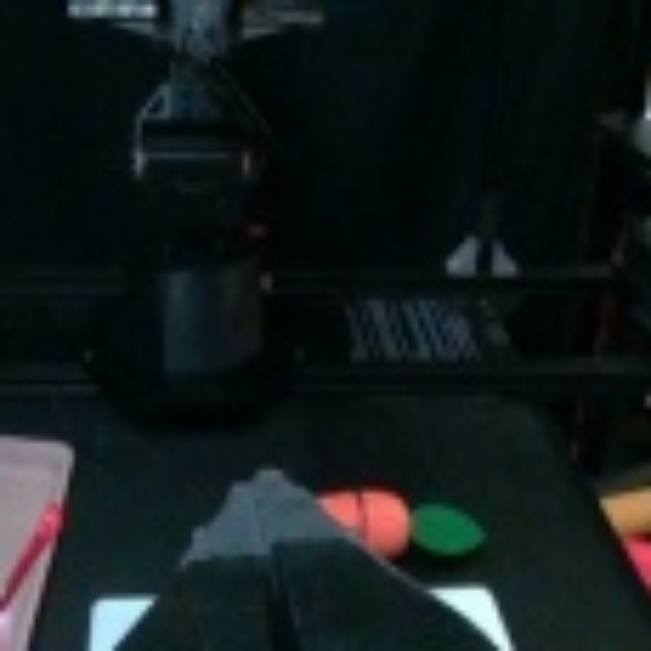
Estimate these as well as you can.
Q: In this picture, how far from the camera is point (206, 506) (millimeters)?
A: 559 mm
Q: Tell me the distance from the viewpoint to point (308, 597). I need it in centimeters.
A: 10.3 cm
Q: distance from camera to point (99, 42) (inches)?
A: 29.3 in
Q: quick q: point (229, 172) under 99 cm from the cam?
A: Yes
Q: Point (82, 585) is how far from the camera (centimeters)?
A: 49.8 cm
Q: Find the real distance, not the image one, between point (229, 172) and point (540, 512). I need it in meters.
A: 0.262 m
